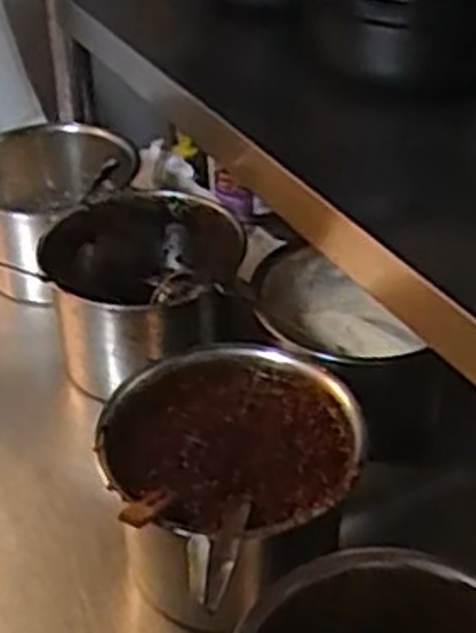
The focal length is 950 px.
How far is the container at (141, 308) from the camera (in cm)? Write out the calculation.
Opposite edges: (107, 196), (107, 399)
True size: about 15.9 cm
Size in pixels = 399 - 196 = 203 px
Depth = focal length * true size / size in pixels = 950 * 15.9 / 203 = 74.4 cm
